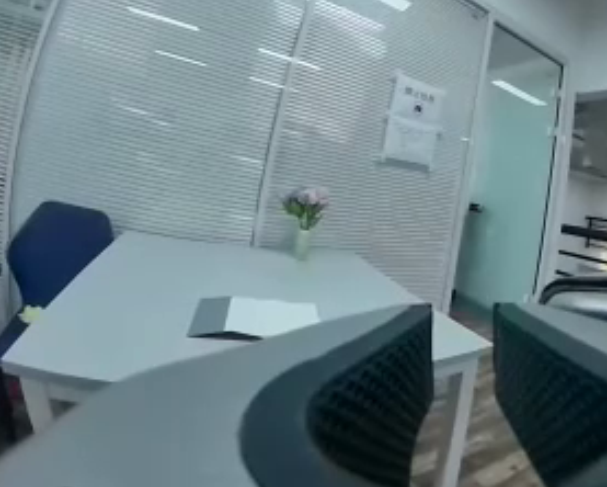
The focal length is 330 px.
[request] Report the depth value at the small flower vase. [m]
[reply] approx. 1.44 m
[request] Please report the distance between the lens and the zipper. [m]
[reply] No zipper in view, so I can't say.
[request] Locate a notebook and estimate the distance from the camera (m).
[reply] (250,316), 0.88 m
